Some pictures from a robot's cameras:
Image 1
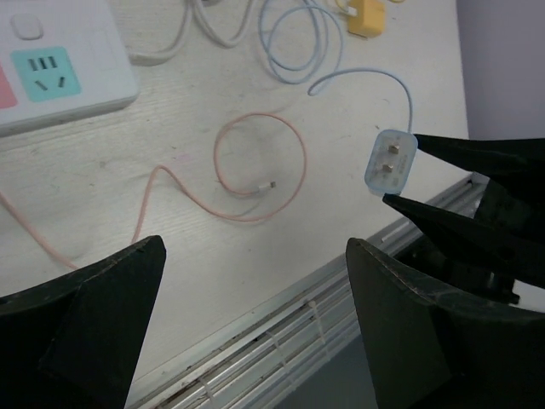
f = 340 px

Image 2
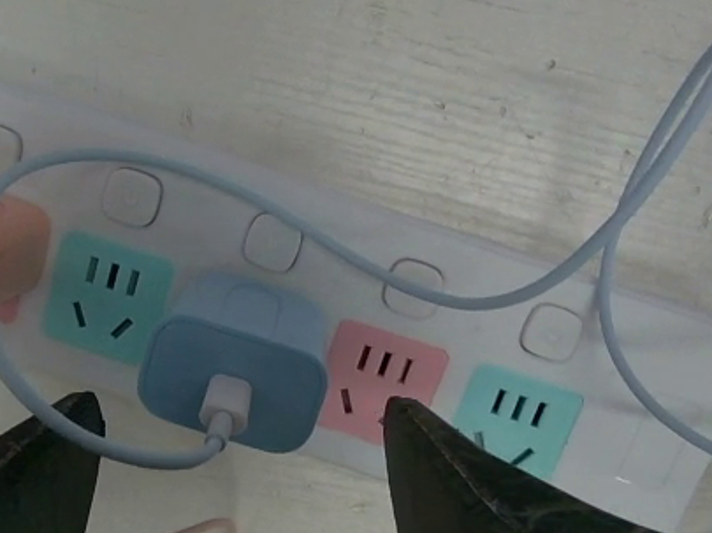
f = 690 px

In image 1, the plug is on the right.
